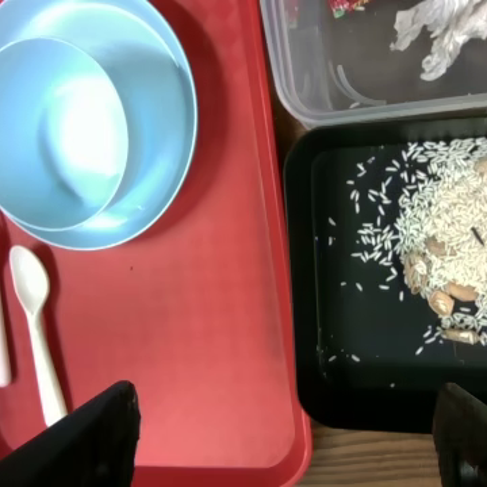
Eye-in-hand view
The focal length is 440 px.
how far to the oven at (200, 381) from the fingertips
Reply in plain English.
I can't find the oven in this picture.

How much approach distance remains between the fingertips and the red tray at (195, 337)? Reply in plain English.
Around 7.8 inches to go.

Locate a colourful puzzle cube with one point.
I don't see any colourful puzzle cube in this image.

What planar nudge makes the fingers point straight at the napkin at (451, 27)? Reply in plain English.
The move is 3.5 inches right and 3.1 inches up.

